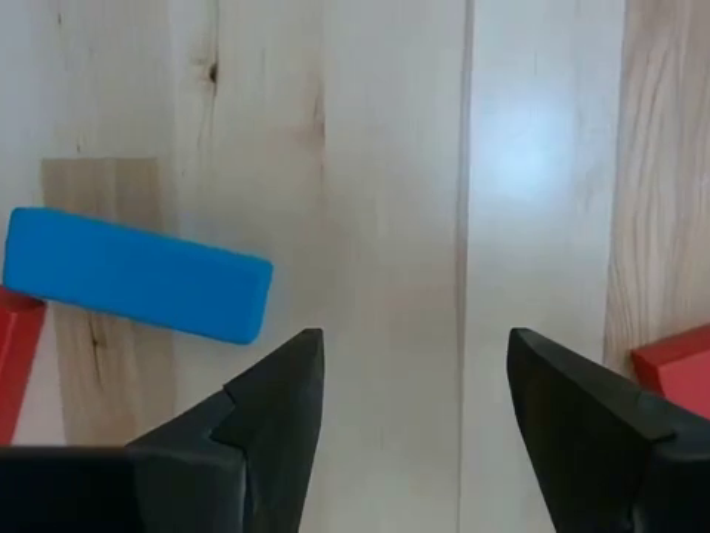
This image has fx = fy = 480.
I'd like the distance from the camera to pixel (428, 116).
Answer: 143 mm.
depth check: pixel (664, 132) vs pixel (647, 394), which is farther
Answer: Pixel (664, 132).
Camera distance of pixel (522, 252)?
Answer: 146 mm.
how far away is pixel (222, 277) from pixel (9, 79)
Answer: 92 mm.
